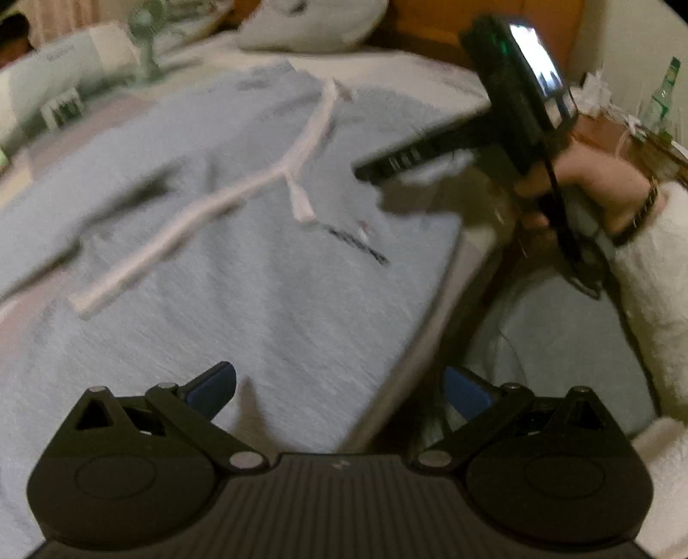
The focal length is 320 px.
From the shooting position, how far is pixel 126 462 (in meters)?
0.05

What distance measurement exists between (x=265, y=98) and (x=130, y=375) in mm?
379

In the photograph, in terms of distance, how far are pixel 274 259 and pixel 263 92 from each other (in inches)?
12.75

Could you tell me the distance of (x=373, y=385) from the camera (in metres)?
0.16

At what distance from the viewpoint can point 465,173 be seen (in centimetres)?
27.1

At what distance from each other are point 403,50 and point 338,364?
0.72m

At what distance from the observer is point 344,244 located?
0.21 metres

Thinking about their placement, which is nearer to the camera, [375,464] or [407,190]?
[375,464]

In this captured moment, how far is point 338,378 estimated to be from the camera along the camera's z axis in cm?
16.4

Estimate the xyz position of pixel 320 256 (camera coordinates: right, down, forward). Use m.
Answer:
(-0.012, -0.023, 0.209)

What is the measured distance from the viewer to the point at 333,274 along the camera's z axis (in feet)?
0.66

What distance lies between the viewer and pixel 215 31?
764 millimetres

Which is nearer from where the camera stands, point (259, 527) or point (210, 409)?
point (259, 527)

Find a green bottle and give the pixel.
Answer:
(662, 95)

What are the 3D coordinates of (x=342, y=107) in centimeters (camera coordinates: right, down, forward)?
(0.3, -20.2, 31.2)

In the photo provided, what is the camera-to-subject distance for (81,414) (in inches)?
2.55

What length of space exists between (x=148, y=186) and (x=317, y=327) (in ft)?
0.68

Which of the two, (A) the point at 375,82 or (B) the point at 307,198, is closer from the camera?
(B) the point at 307,198
